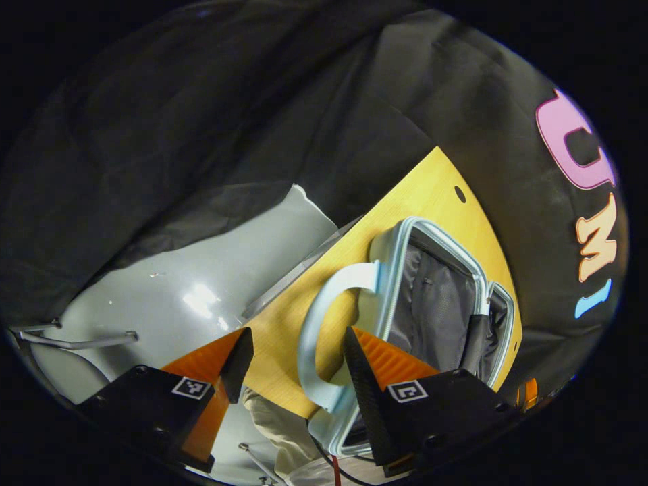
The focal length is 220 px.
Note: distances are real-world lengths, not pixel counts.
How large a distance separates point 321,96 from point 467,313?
0.70 m

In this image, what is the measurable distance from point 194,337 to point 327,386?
812 mm

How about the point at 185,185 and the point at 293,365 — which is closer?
the point at 293,365

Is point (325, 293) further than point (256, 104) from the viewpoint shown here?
No

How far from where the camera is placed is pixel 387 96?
0.49 m

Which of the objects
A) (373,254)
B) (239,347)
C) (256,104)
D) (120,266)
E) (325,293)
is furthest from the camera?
(120,266)

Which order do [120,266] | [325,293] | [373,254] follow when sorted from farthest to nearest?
[120,266] → [373,254] → [325,293]

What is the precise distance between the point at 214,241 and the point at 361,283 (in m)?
0.83

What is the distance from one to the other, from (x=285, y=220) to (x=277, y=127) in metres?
0.55

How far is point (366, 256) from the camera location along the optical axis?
0.835 feet

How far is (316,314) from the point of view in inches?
5.79

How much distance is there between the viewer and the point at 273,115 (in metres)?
0.48

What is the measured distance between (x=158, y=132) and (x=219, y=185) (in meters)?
0.35

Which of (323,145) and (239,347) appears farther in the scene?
(323,145)

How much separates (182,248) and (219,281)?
8.91 inches

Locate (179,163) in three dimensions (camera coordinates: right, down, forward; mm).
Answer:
(-319, -208, 378)

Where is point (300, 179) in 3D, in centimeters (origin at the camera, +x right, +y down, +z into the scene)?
(-10.9, -34.5, 98.3)

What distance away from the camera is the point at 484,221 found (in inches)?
21.73

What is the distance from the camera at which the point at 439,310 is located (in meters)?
0.24

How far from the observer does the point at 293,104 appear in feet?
1.59

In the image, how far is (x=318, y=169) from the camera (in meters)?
0.87

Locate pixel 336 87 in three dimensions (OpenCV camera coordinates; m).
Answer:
(0.054, -0.543, 0.502)

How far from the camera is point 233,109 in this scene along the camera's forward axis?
344 millimetres
